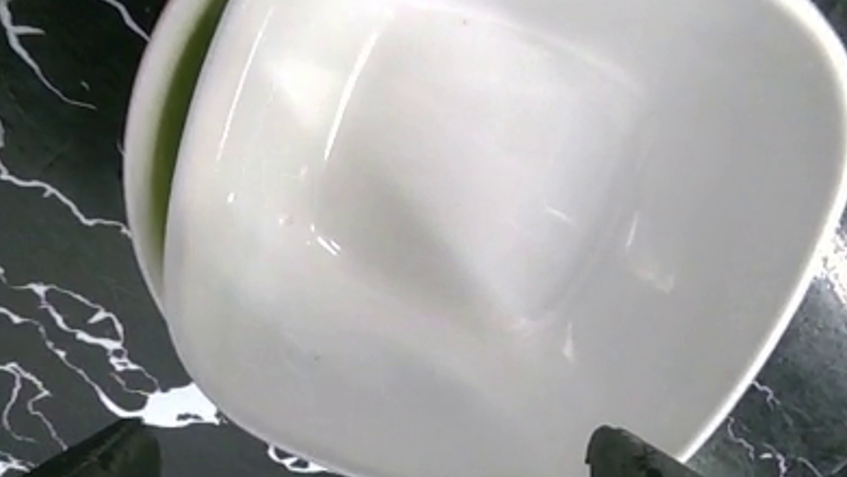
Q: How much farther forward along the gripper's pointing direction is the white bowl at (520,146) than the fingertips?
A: Around 2.3 inches
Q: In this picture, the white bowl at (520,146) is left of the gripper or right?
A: Right
